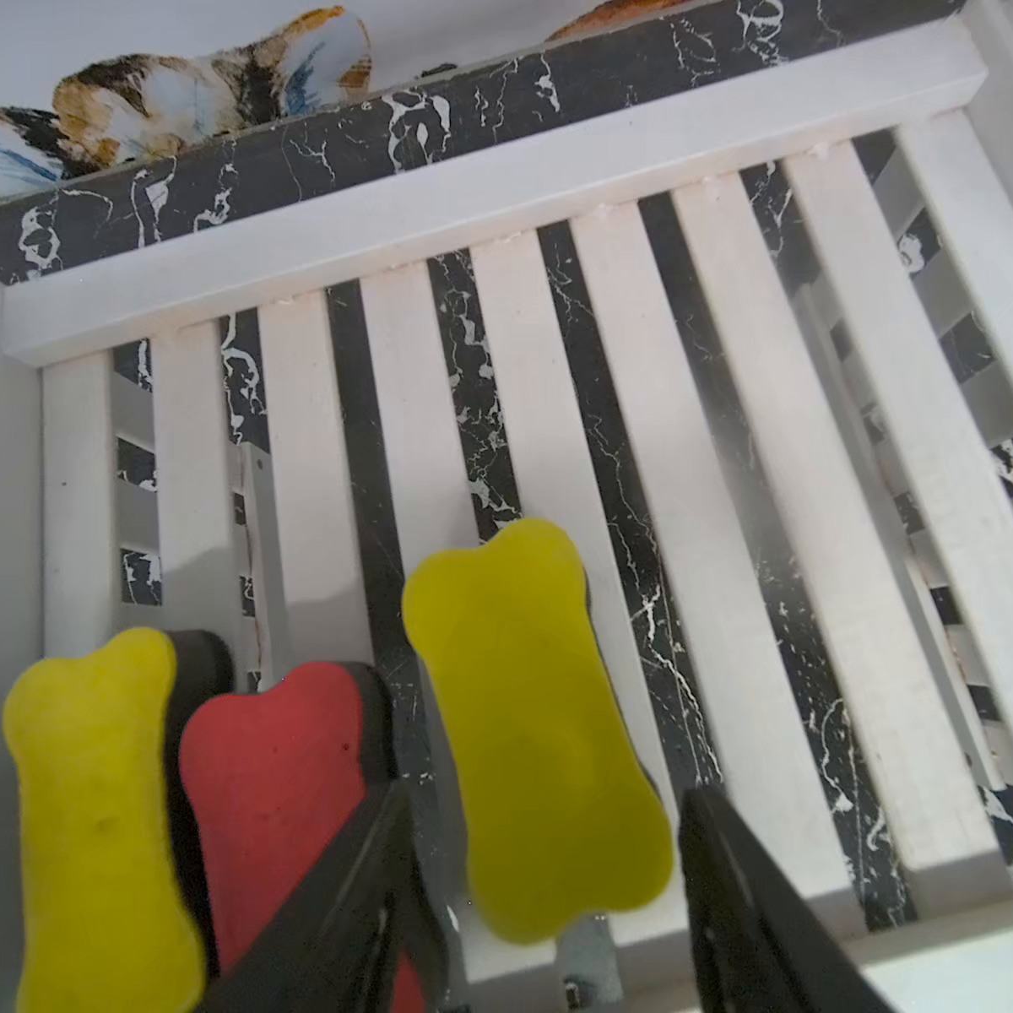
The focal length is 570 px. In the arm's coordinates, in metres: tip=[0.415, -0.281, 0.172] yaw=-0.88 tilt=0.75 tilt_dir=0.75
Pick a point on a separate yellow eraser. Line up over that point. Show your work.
Separate yellow eraser: at (536, 737)
Spot straight below the gripper: (552, 802)
Offset right in the image: about -0.003 m
Offset up in the image: about 0.010 m
Image right, in the arm's axes = (cos(yaw), sin(yaw)) = (cos(-0.88), sin(-0.88)) = (0.637, -0.771)
Image up, in the arm's axes = (-sin(yaw), cos(yaw)) = (0.771, 0.637)
Move = offset right * image right + offset up * image up = -0.003 * (0.637, -0.771) + 0.010 * (0.771, 0.637) = (0.006, 0.009) m
Goal = tip + move = (0.415, -0.281) + (0.006, 0.009) = (0.421, -0.272) m
Distance to move = sqrt(0.006^2 + 0.009^2) = 0.011 m
Already lined up (within 0.02 m)? 0.011 < 0.02, so yes
